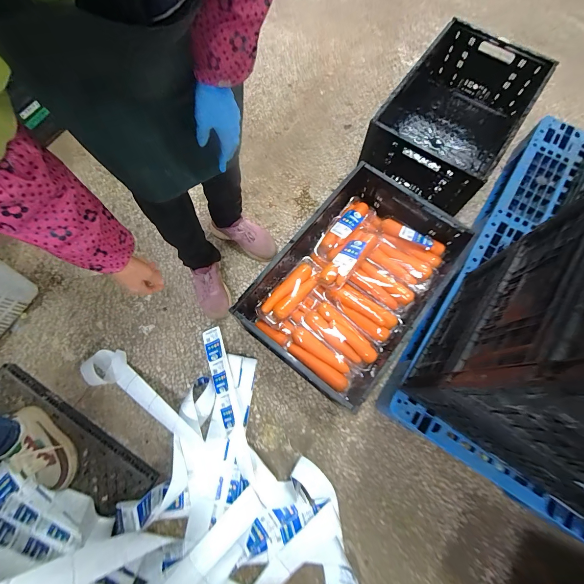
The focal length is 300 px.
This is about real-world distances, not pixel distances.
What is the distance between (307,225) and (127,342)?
28.09 inches

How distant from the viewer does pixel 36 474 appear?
799mm

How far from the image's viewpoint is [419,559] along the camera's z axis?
81.8 cm

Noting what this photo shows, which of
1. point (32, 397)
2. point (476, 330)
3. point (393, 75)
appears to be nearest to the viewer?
point (476, 330)

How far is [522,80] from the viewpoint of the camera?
1.12 meters

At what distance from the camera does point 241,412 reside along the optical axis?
90.6 centimetres

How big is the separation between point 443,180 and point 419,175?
0.247ft

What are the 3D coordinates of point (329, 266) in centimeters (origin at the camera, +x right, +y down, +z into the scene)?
(10.9, -7.4, 88.0)

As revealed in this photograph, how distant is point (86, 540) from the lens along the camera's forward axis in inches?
29.78

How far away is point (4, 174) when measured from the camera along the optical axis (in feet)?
1.06

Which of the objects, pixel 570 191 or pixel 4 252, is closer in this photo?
pixel 570 191

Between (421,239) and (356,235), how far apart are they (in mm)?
193

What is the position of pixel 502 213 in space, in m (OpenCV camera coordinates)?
(0.674, -0.251, 0.981)

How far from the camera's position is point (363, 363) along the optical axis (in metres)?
0.84

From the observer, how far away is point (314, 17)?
1489mm

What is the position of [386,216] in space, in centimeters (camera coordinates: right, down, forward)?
(30.2, -24.3, 98.3)

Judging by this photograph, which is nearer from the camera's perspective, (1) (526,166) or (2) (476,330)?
(2) (476,330)

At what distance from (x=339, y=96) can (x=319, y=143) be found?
274 millimetres

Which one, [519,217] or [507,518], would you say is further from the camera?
[519,217]

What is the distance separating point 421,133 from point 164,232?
42.66 inches

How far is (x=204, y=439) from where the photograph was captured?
889mm

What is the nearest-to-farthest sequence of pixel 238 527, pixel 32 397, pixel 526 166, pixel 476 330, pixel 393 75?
pixel 476 330
pixel 238 527
pixel 32 397
pixel 526 166
pixel 393 75

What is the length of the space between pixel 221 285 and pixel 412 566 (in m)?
0.96
